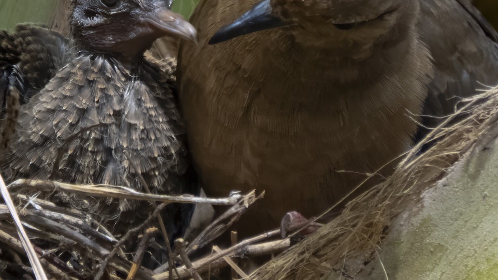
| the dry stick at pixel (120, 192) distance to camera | 23 cm |
